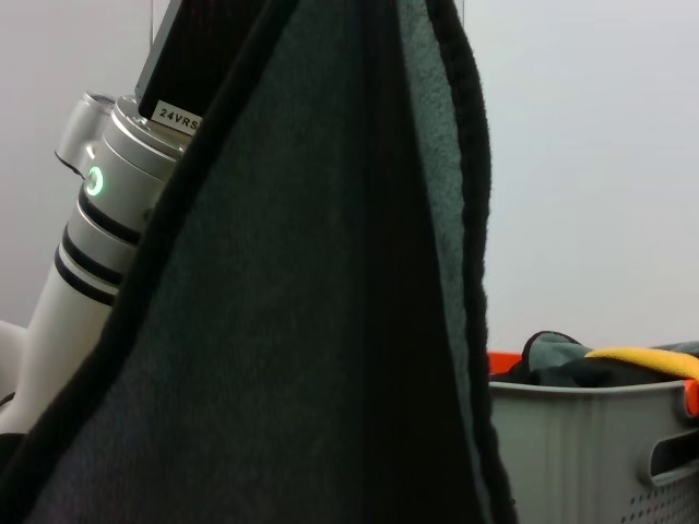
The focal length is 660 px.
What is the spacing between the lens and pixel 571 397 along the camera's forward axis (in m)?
0.404

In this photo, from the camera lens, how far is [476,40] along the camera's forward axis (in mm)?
888

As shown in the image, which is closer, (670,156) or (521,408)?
(521,408)

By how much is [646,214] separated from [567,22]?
0.254m

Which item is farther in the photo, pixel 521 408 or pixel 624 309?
pixel 624 309

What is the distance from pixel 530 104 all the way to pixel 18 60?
557mm

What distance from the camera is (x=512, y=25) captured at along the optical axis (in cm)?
83.4

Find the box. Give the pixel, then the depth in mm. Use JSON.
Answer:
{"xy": [591, 449], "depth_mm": 408}

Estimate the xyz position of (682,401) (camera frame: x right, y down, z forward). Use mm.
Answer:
(224, 94, 460)

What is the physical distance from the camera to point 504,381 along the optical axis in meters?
0.661

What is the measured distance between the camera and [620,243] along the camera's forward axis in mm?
677

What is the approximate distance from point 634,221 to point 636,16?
0.212 meters

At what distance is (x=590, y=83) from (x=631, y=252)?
0.197 m

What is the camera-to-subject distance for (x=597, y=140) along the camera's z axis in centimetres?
71.2

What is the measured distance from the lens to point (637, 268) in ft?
2.158

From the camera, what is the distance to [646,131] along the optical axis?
0.662 m

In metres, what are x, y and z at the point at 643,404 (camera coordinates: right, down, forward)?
(0.186, 0.091, 0.433)

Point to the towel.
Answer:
(307,328)
